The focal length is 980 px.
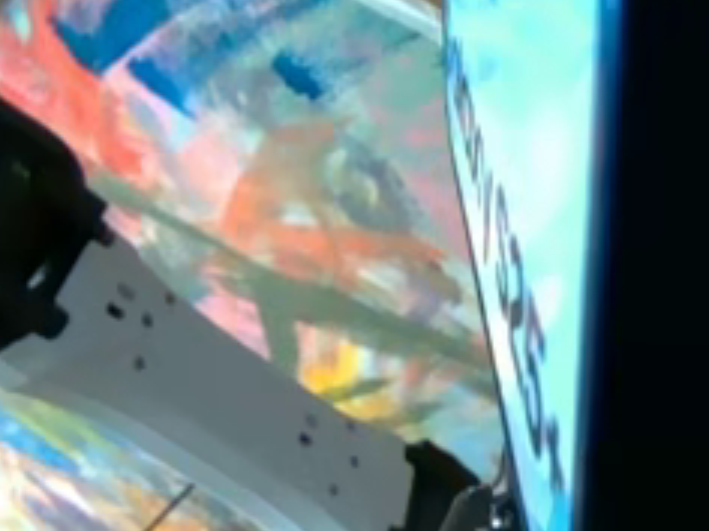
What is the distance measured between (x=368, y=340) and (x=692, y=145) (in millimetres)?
1256

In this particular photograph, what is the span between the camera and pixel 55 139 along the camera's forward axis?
0.42 meters

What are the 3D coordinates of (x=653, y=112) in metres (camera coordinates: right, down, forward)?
(0.013, -0.007, 0.040)

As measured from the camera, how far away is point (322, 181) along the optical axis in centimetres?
112.2

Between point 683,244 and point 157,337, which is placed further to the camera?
point 157,337

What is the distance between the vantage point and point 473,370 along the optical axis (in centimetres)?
129.0

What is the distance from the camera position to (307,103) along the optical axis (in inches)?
41.24

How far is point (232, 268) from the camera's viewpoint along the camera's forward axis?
125.3 centimetres

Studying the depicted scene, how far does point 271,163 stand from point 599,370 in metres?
1.08

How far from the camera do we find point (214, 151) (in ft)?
3.68

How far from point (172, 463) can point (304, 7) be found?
24.44 inches

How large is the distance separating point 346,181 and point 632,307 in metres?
1.07

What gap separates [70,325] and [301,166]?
0.72 meters

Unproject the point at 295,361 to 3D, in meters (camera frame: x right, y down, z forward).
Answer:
(-0.073, 0.127, 1.353)

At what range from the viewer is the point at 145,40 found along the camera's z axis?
1036 millimetres

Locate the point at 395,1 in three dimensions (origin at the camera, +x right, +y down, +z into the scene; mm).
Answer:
(40, -253, 928)

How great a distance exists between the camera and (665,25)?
1.49 inches

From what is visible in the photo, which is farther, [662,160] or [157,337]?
[157,337]

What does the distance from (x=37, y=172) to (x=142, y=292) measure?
6.3cm

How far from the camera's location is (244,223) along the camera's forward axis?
1193 mm
